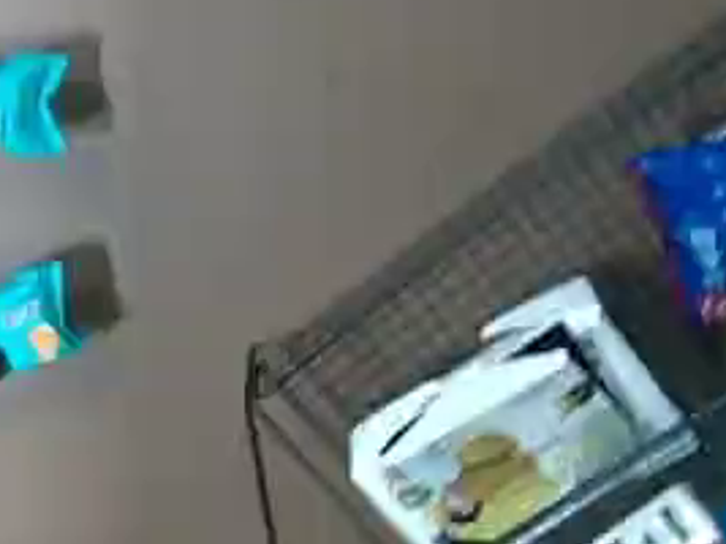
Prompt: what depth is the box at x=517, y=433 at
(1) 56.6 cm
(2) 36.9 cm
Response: (1)

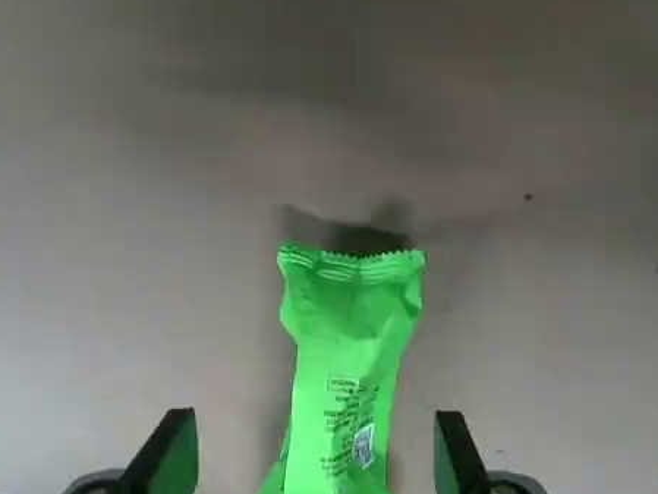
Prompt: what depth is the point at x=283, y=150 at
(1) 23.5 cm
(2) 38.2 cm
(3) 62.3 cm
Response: (1)

